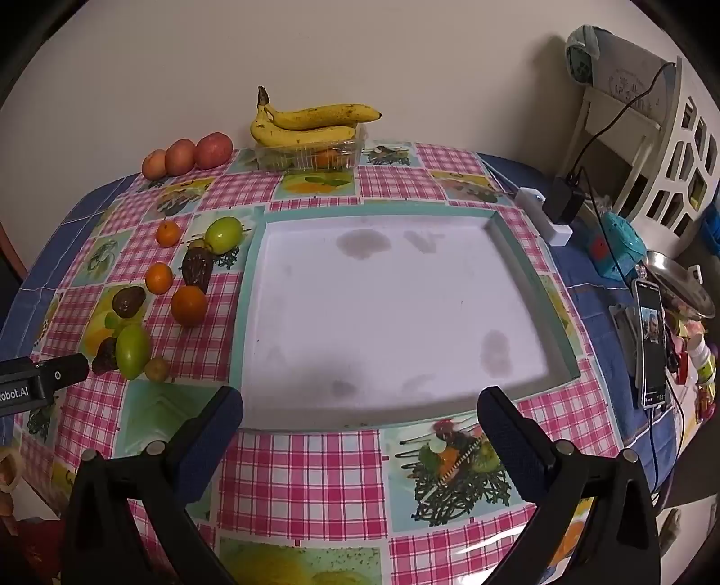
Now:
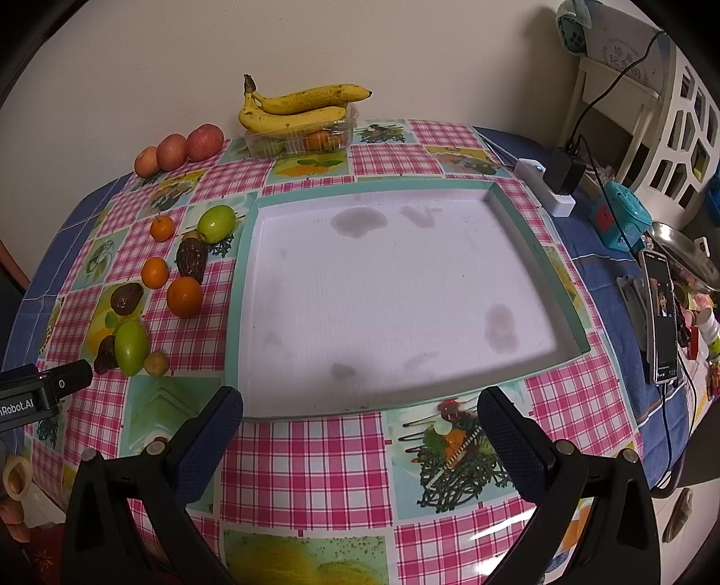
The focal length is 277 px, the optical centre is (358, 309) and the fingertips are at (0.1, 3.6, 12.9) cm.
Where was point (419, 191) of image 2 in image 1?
[423, 217]
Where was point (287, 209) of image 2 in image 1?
[294, 226]
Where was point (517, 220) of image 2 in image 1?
[515, 249]
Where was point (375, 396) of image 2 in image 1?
[373, 414]
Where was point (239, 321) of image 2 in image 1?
[244, 334]
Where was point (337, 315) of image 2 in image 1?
[340, 334]
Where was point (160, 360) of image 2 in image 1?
[161, 366]
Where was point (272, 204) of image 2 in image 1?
[280, 219]
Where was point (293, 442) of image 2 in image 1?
[292, 454]
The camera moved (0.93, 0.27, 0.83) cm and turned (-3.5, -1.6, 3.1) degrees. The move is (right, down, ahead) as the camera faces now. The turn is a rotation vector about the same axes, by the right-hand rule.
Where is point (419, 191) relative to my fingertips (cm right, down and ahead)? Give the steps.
Match in image 1: (423, 217)
Lens distortion: small
Without the rotation = (423, 217) rotated by (3.5, 1.6, -3.1) degrees = (427, 193)
Disparity in x = 427 - 419 = 8 px, too small to triangulate
Estimated depth ~ 29.4 cm
Right of the camera ~ 7.0 cm
Down from the camera ~ -13.6 cm
From the fingertips = (right, down, depth) - fingertips = (7.0, -13.6, 29.4) - (0.1, 3.6, 12.9) = (6.9, -17.2, 16.5) cm
Between the fingers? no
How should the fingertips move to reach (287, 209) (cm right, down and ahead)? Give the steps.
Match in image 1: (294, 226)
Lens distortion: small
Without the rotation = (294, 226) rotated by (3.5, 1.6, -3.1) degrees = (296, 211)
Disparity in x = 296 - 287 = 9 px, too small to triangulate
Estimated depth ~ 29.0 cm
Right of the camera ~ -8.1 cm
Down from the camera ~ -11.3 cm
From the fingertips = (right, down, depth) - fingertips = (-8.1, -11.3, 29.0) - (0.1, 3.6, 12.9) = (-8.2, -14.9, 16.1) cm
Between the fingers? no
